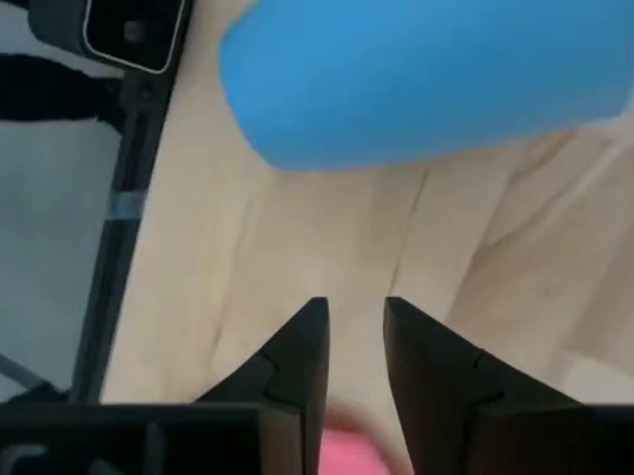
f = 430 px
Q1. I'd like the distance from the camera to the cup at (432, 66).
Options: 203 mm | 408 mm | 818 mm | 101 mm
A1. 101 mm

Q2. I'd like the distance from the camera to the spot at (218, 137).
Options: 43 mm | 91 mm | 20 mm | 191 mm
A2. 191 mm

Q3. I'd like the distance from the camera to the spot at (466, 297).
Options: 93 mm | 173 mm | 322 mm
A3. 173 mm

